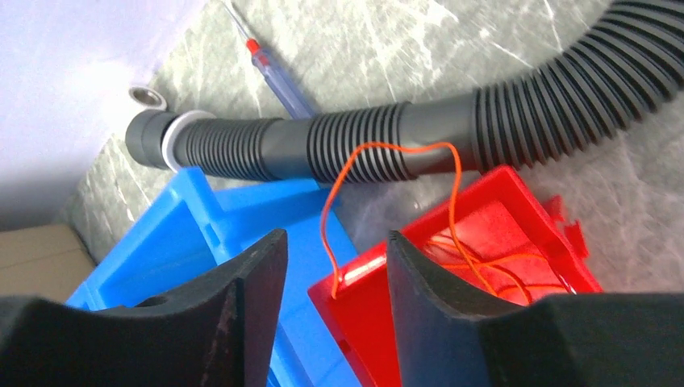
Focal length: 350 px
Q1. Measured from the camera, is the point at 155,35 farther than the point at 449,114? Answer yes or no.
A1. yes

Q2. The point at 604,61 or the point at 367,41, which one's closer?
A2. the point at 604,61

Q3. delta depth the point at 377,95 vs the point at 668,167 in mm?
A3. 68 millimeters

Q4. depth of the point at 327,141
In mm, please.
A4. 206 millimeters

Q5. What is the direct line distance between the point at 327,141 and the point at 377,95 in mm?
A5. 54 millimeters

